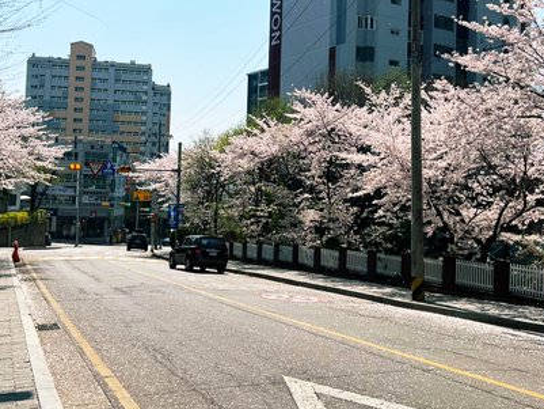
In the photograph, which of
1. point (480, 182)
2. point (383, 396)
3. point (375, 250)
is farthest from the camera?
point (375, 250)

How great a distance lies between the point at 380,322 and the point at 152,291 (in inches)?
327

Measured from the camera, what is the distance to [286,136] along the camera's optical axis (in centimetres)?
3548

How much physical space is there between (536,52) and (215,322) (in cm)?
1187

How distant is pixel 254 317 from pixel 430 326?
3606 mm

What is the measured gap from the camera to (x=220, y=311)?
49.7ft

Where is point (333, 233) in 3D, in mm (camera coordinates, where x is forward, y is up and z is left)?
(32843, -1334, -2921)

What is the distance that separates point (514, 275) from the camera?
19.6 metres

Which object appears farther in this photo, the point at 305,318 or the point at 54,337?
the point at 305,318

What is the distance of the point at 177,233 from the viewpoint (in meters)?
54.1

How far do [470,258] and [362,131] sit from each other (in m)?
6.70

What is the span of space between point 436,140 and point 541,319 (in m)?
9.48

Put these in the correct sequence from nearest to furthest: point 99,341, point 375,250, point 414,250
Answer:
point 99,341, point 414,250, point 375,250

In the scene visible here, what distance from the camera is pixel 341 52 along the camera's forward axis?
68637mm

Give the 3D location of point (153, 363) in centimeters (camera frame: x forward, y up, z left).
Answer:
(935, -208, 155)

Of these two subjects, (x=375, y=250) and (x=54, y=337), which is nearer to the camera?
(x=54, y=337)

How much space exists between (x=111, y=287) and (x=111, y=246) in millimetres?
59807

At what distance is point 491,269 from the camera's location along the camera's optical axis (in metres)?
20.4

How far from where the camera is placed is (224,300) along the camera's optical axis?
58.0 feet

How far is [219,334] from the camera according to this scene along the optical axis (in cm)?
1172

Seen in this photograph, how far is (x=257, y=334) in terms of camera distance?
38.6ft

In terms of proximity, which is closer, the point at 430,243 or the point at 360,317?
the point at 360,317

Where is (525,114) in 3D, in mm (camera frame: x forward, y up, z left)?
(18772, 2490, -7074)
